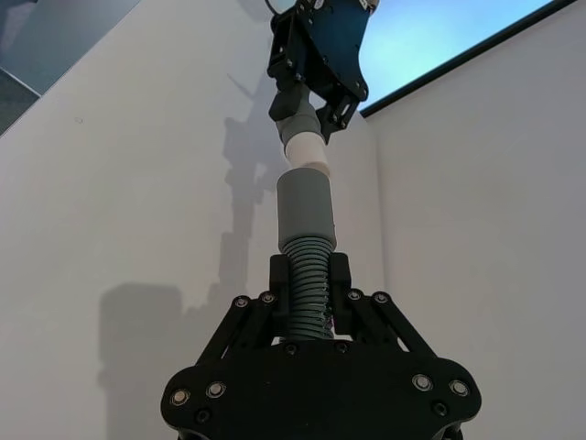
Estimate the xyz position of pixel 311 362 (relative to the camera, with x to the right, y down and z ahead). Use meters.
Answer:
(0.005, 0.046, 0.116)

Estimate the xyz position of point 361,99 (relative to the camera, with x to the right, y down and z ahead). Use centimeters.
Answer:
(5.2, -9.4, 28.1)

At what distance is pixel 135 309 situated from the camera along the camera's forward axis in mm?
264

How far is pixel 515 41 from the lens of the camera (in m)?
0.731

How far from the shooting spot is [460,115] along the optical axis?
74.1cm

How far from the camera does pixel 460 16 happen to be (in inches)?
30.29

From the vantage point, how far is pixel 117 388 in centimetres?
23.3

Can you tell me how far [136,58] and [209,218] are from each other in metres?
0.163

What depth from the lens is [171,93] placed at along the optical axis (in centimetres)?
35.7

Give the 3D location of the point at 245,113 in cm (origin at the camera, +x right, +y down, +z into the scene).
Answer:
(-6.3, -13.5, 45.9)

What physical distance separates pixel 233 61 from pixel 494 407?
550 millimetres

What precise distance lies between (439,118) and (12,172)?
0.766 meters

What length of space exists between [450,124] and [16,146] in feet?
2.431

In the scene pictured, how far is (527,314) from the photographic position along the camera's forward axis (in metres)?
0.474

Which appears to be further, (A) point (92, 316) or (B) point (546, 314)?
(B) point (546, 314)

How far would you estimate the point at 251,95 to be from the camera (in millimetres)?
481

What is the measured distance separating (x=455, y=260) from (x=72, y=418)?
0.555m

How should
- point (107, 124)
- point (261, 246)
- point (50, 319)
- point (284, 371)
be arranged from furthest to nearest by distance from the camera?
point (261, 246), point (107, 124), point (50, 319), point (284, 371)

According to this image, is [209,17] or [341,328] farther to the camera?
[209,17]

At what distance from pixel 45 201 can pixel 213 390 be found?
0.198 m

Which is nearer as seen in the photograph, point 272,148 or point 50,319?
point 50,319

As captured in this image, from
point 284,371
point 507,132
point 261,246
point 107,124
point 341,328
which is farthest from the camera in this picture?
point 507,132

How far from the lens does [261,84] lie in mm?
512
